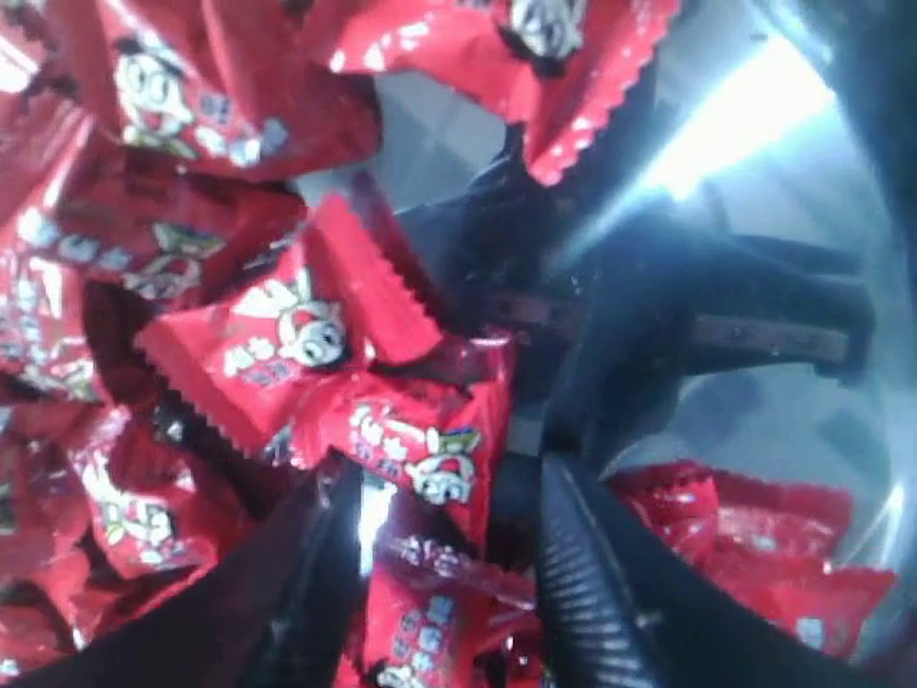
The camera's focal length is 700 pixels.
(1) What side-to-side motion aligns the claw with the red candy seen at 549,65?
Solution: 0.012 metres to the right
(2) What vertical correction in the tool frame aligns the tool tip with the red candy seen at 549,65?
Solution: 0.070 metres up
